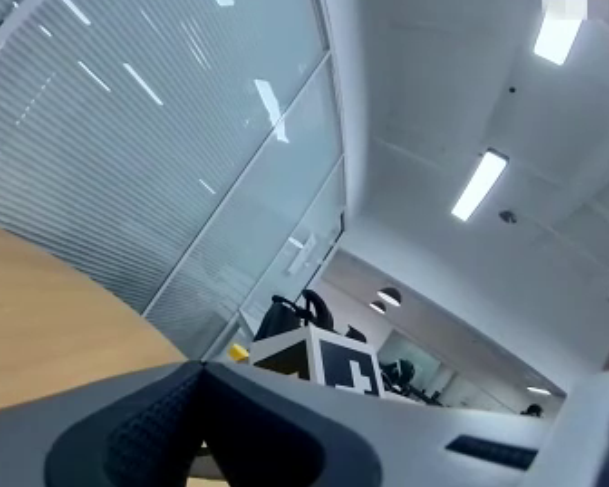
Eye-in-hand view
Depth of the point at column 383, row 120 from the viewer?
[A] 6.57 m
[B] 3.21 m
[B] 3.21 m
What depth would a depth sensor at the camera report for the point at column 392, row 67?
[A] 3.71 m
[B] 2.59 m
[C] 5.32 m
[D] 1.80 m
[B] 2.59 m
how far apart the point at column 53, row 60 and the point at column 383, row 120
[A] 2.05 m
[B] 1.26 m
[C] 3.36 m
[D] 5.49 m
[C] 3.36 m
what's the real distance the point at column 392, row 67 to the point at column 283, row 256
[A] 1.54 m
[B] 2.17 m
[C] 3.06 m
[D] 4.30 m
[B] 2.17 m
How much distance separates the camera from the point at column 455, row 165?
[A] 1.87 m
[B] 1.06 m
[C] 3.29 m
[C] 3.29 m
